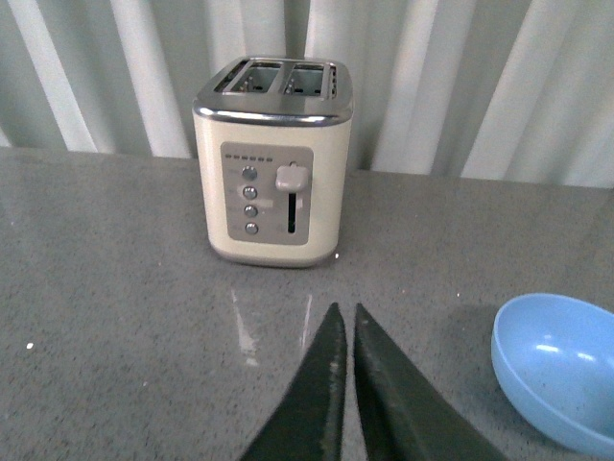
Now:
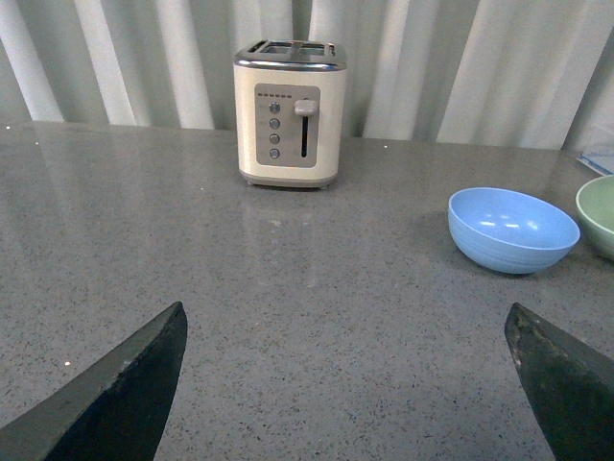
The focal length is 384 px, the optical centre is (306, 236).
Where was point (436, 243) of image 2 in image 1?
[472, 373]
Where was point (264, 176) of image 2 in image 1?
[239, 253]
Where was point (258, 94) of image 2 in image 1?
[226, 156]
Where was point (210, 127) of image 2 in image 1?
[186, 155]
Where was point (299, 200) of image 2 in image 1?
[286, 285]
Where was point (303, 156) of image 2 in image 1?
[291, 232]
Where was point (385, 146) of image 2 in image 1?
[398, 185]
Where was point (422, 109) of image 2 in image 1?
[445, 136]
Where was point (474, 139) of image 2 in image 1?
[508, 173]
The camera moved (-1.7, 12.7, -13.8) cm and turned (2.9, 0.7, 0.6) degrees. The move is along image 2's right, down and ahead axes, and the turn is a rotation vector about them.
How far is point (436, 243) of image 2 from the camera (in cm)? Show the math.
Match in image 1: (472, 373)
Lens distortion: small
Without the rotation = (472, 373) rotated by (-2.9, -0.7, -0.6) degrees = (471, 393)
Disparity in y = 393 - 243 = 150 px
Pixels from centre = 393 - 236 = 157 px
Depth = (focal length * move down - pixels from centre * move ahead) / disparity = (384 * 12.7 - 157 * (-13.8)) / 150 = (4876.8 - (-2166.6)) / 150 = 7043.4 / 150 = 47.0 cm
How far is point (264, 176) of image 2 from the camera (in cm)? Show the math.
Match in image 1: (239, 253)
Lens distortion: small
Without the rotation = (239, 253) rotated by (-2.9, -0.7, -0.6) degrees = (234, 273)
Disparity in y = 273 - 176 = 97 px
Pixels from centre = 273 - 236 = 37 px
Depth = (focal length * move down - pixels from centre * move ahead) / disparity = (384 * 12.7 - 37 * (-13.8)) / 97 = (4876.8 - (-510.6)) / 97 = 5387.4 / 97 = 55.5 cm
